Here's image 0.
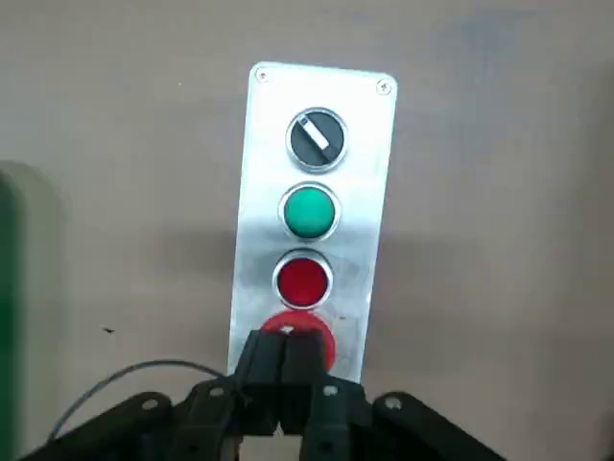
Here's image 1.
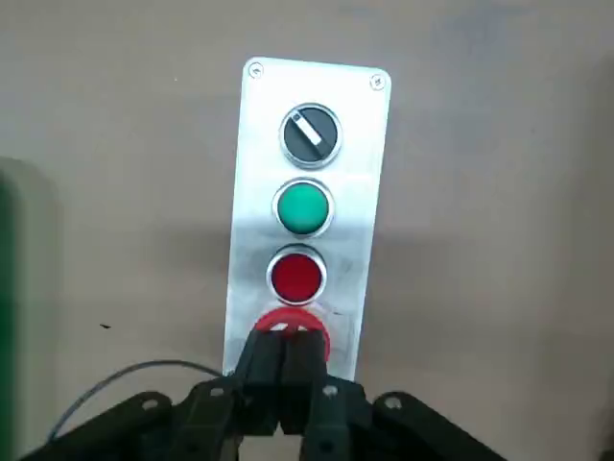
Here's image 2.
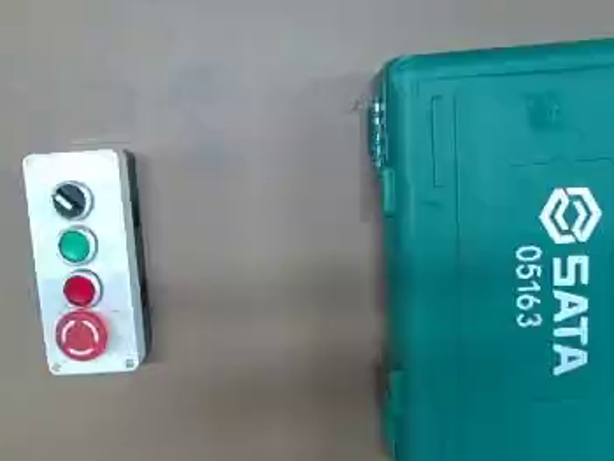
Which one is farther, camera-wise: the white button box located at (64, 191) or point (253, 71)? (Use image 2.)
point (253, 71)

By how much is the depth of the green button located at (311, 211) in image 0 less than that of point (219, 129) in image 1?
71 mm

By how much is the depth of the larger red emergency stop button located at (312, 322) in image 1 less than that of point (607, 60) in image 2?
327 mm

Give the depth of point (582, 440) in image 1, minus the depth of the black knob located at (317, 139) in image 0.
108 mm

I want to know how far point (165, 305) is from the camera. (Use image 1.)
263 mm

